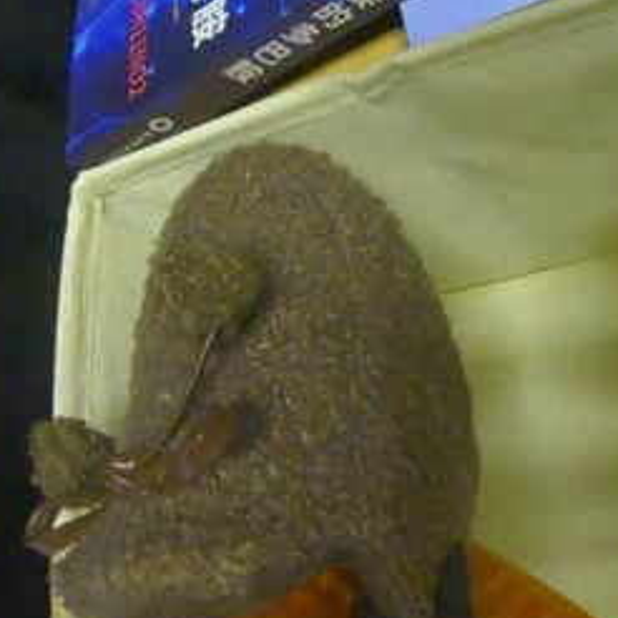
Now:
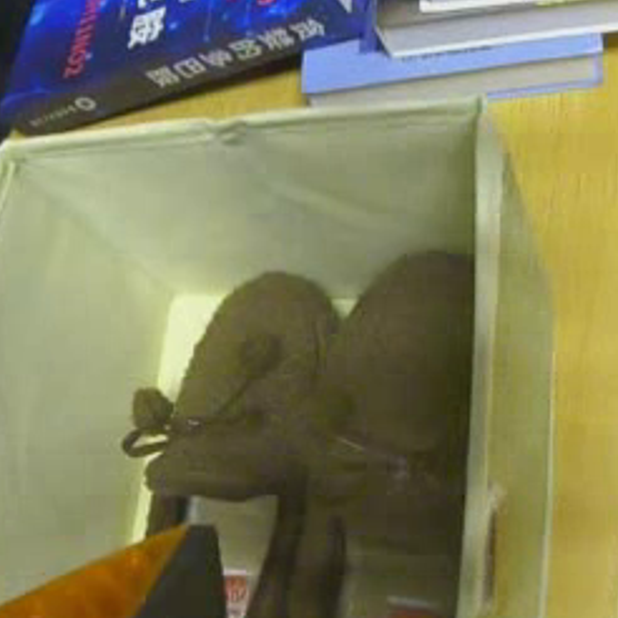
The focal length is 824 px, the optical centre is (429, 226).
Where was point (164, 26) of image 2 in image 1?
[230, 13]
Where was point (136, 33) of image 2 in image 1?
[200, 30]
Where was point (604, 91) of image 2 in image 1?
out of view
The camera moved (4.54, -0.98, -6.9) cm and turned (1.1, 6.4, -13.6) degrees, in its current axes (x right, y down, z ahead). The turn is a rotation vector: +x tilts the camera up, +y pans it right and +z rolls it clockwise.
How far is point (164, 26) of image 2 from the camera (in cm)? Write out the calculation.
In image 1: (230, 13)
Lens distortion: too large to triangulate
Depth: about 46.6 cm
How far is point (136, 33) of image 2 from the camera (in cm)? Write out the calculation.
In image 1: (200, 30)
Lens distortion: too large to triangulate
Depth: about 47.4 cm
